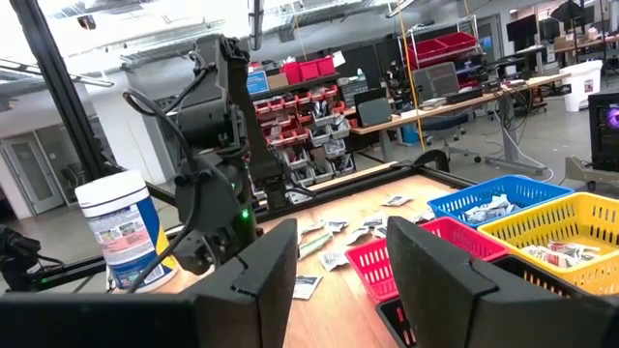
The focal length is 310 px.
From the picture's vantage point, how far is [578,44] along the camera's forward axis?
179.07 inches

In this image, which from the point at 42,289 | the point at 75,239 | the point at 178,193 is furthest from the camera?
the point at 75,239

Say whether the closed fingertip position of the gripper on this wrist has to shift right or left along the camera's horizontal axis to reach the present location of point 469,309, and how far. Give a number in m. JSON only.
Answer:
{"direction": "right", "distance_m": 0.020}

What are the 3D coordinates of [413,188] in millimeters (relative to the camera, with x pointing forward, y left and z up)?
(709, -233, -28)

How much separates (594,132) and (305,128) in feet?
6.32

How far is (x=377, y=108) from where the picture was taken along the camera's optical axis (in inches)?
95.10

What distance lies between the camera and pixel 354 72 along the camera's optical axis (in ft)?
16.11

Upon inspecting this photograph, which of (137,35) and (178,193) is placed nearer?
(178,193)

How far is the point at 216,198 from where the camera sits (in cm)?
30.9

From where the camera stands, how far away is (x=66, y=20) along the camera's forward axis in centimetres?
369.2

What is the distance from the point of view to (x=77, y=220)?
4.55 m

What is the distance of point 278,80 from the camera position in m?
2.30

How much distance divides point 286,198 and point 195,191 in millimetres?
475

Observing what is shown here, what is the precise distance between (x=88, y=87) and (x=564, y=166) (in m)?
6.20

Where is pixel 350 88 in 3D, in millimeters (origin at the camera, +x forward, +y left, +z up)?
(4827, -616, 1357)

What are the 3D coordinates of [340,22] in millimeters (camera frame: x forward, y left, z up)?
(4845, -470, 2389)

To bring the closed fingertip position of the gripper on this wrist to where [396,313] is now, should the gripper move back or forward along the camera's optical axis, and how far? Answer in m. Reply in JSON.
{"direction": "forward", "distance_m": 0.186}

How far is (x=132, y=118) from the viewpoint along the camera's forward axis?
506.4cm

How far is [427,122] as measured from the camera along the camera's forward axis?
323.2cm

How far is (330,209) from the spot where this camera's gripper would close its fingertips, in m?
0.62

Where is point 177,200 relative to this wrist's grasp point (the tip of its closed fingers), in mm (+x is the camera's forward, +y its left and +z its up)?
(202, 143, -5)

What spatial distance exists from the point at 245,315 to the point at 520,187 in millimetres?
541

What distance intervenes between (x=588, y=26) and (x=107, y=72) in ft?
23.80

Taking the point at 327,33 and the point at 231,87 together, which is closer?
the point at 231,87

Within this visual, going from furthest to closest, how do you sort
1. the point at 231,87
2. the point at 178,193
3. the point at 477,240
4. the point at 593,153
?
1. the point at 593,153
2. the point at 231,87
3. the point at 477,240
4. the point at 178,193

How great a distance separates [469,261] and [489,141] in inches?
160.90

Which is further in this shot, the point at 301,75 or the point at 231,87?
the point at 301,75
